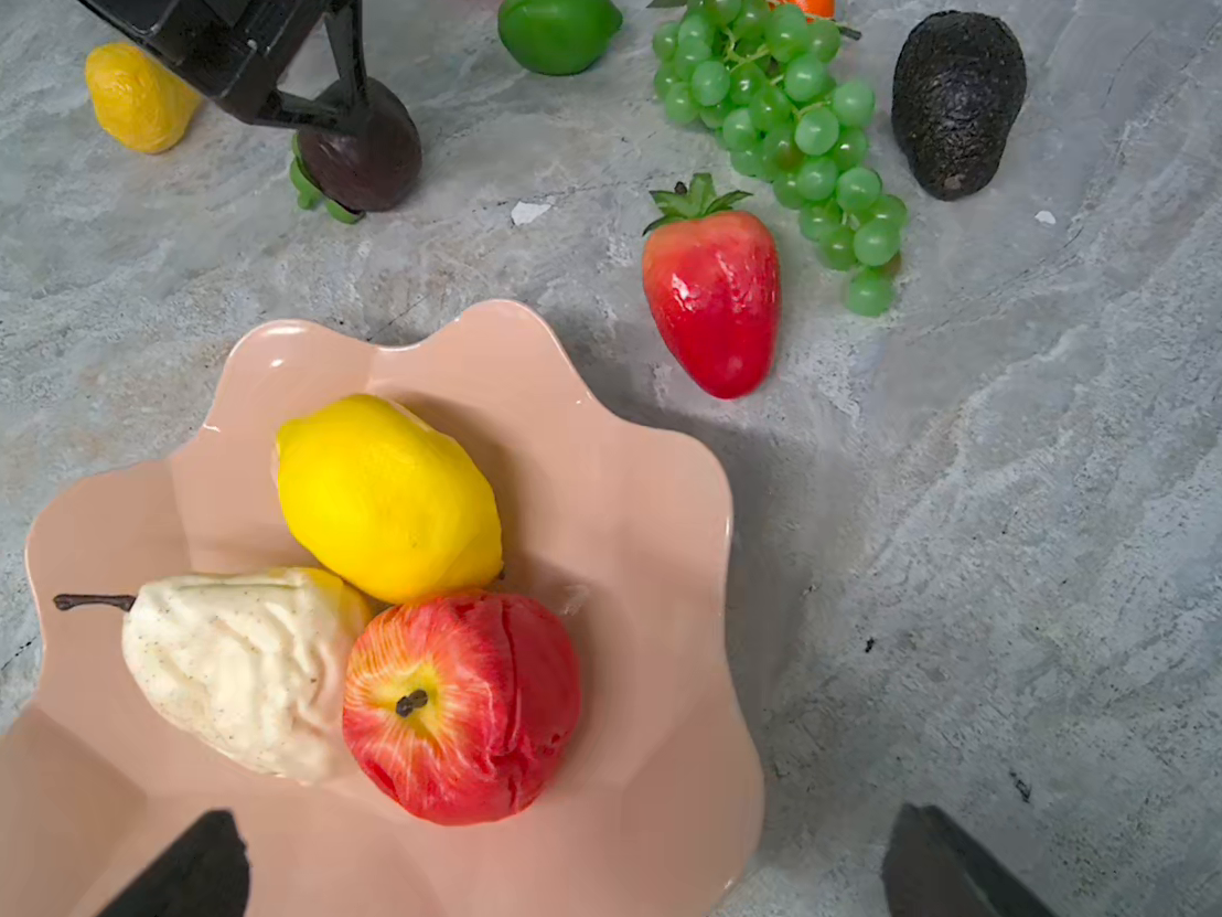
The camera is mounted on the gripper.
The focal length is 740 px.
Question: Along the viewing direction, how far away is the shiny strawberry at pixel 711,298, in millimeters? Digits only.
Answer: 301

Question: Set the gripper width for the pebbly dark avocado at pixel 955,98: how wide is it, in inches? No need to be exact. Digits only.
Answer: 2

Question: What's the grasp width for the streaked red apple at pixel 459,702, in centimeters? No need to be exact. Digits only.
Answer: 7

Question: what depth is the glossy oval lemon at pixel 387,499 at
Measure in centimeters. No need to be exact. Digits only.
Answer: 24

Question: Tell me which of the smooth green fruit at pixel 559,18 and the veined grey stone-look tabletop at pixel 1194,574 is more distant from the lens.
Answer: smooth green fruit

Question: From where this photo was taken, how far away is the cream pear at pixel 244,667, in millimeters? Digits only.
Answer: 223

